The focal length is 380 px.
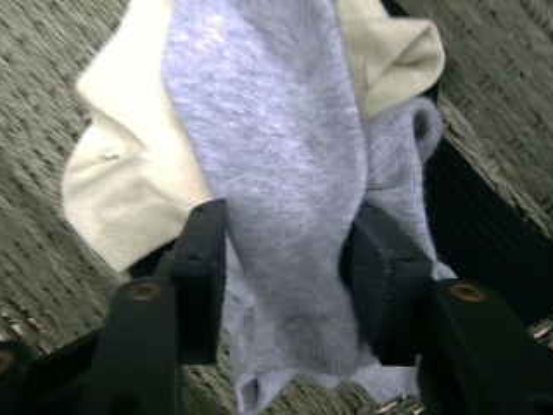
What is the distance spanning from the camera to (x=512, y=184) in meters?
0.161

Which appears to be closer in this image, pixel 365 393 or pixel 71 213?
pixel 71 213

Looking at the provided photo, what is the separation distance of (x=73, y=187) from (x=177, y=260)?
0.322 ft

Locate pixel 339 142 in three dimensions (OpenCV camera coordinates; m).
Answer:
(0.016, -0.016, 0.095)

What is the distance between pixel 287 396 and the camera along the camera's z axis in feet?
0.591

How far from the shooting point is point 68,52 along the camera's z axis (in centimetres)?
15.9

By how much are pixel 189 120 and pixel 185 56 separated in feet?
0.058

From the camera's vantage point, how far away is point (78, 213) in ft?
0.459

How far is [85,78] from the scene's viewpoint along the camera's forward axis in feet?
0.446

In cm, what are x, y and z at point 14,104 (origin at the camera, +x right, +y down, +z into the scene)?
(-12.0, -4.7, 16.3)

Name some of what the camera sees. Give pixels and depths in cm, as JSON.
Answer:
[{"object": "grey sock", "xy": [273, 173], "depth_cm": 10.2}, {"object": "cream sock", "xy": [118, 199], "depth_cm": 13.6}, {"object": "black sock", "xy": [489, 241], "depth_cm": 13.2}]

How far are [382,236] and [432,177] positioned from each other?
55 mm

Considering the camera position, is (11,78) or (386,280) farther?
(11,78)

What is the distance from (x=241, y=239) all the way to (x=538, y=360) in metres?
0.069

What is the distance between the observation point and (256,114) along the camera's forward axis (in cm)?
10.1

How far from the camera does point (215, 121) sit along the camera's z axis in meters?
0.104

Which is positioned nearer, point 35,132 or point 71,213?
point 71,213

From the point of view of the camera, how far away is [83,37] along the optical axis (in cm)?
15.8
